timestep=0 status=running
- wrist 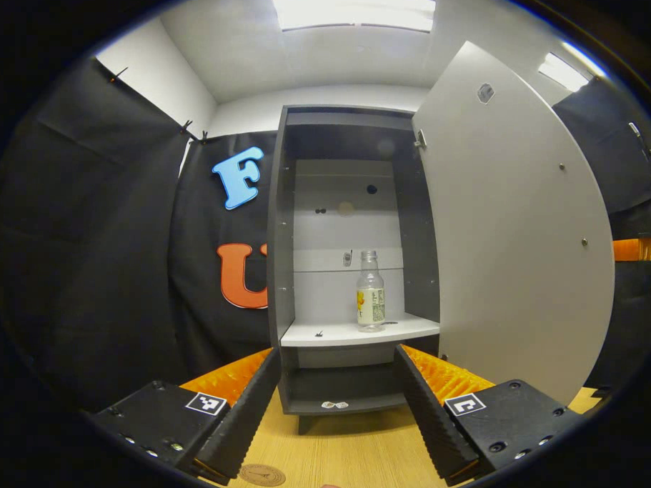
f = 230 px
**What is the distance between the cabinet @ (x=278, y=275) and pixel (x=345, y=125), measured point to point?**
Around 44 cm.

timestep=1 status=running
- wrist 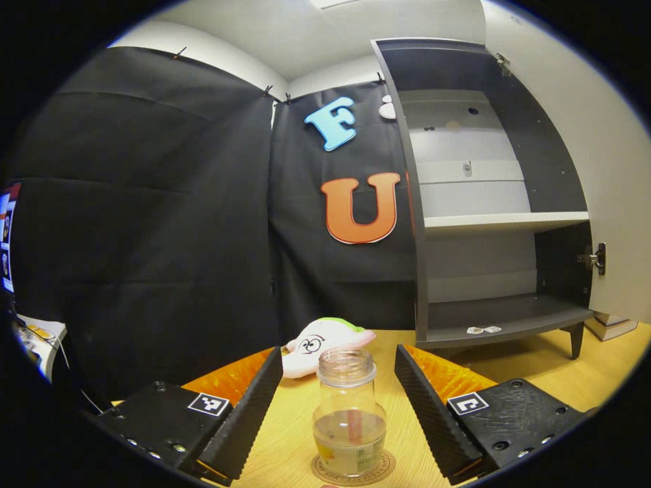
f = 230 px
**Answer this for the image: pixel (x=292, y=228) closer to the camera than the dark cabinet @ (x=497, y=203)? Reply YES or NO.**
NO.

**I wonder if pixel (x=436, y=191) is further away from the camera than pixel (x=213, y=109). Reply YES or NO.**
NO.

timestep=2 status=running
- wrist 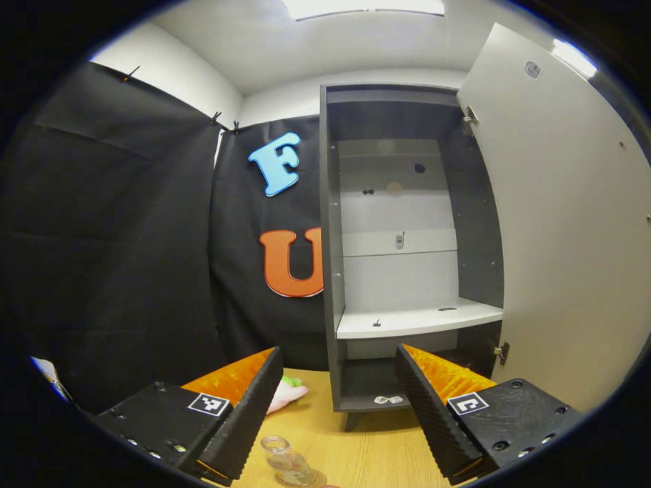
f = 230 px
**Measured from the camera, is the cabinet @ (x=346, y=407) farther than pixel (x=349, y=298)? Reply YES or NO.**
NO.

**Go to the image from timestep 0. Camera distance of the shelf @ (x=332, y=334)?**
Around 44 cm.

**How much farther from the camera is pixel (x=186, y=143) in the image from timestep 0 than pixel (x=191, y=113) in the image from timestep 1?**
29 cm.

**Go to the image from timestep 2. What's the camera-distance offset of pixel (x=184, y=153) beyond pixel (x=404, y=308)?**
Around 23 cm.

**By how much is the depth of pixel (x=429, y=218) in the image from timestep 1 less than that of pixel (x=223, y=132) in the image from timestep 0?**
125 cm.

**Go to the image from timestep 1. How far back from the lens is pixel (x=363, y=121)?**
Around 88 cm.

